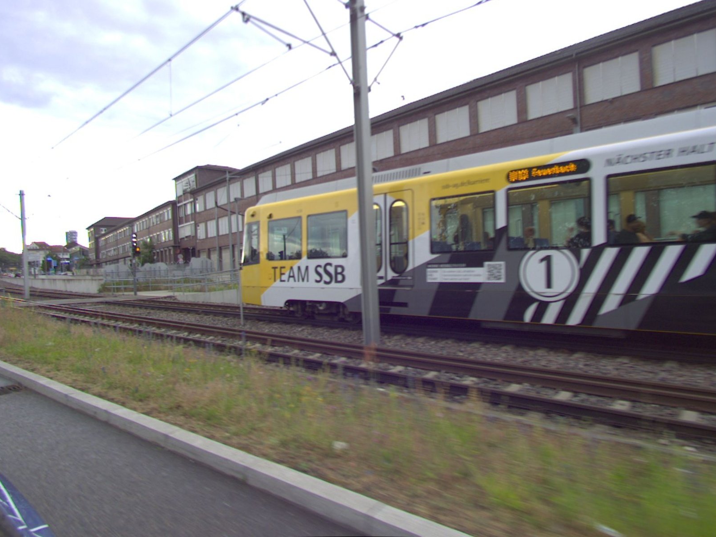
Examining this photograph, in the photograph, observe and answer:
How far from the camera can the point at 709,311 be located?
21.2 feet

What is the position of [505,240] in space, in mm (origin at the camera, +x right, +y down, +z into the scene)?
(2770, -524, 8423)

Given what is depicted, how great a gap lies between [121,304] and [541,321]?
22.5 metres

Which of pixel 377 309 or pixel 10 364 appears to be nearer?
pixel 10 364

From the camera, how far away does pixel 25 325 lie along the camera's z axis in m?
11.3

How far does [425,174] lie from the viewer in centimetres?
1004

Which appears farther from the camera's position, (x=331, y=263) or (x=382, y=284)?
(x=331, y=263)

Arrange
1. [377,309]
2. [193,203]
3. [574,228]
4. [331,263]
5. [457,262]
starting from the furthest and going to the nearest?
[193,203] → [331,263] → [377,309] → [457,262] → [574,228]

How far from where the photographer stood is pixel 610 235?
7.31 metres

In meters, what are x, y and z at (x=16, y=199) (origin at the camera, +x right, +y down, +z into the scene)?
(-24.00, -4.70, 31.30)

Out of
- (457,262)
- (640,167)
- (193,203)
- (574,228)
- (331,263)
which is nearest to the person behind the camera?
(640,167)

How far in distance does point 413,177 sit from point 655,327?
5501 mm

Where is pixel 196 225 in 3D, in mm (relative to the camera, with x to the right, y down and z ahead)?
(-26845, -7006, 74276)

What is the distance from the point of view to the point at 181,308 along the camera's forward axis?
2101cm

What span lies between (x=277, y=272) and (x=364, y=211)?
4.00 meters

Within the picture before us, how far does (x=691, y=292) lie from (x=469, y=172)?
4197 millimetres

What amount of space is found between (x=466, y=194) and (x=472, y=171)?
466 mm

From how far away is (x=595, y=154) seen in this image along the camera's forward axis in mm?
7458

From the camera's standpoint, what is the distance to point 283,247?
45.8 ft

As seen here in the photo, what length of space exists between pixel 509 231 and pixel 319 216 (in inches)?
200

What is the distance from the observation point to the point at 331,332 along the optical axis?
1188 centimetres

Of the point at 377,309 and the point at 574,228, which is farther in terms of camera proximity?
the point at 377,309

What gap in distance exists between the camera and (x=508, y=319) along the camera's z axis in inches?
331
